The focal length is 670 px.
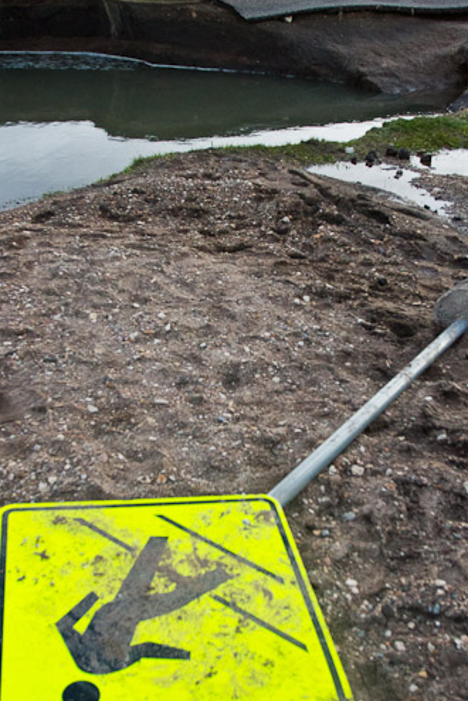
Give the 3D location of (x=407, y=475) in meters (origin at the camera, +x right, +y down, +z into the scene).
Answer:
(0.75, 0.54, 2.91)

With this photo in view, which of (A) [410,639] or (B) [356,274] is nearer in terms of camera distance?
(A) [410,639]

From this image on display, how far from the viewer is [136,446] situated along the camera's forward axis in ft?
9.87

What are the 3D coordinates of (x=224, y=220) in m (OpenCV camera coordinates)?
(-0.08, -1.11, 5.69)

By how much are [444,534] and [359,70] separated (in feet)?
32.9

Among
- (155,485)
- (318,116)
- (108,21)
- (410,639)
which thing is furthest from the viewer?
(108,21)

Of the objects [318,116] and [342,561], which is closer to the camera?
[342,561]

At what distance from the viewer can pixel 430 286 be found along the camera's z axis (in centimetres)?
468

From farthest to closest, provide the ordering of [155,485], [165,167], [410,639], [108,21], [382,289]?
1. [108,21]
2. [165,167]
3. [382,289]
4. [155,485]
5. [410,639]

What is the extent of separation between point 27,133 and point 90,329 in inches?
242

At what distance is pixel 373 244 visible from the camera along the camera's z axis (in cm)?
530

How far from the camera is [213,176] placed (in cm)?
660

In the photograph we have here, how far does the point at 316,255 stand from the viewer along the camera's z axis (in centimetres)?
507

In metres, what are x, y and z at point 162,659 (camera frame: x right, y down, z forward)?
(-0.22, 0.93, 2.07)

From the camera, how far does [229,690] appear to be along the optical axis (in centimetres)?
200

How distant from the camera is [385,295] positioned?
4511 mm

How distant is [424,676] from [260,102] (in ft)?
31.4

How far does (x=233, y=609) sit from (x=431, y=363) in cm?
192

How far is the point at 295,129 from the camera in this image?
9047mm

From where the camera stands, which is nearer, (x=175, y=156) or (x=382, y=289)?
(x=382, y=289)

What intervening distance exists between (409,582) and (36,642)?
4.19ft

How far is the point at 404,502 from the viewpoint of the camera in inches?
109

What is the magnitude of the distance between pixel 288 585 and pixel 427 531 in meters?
0.66
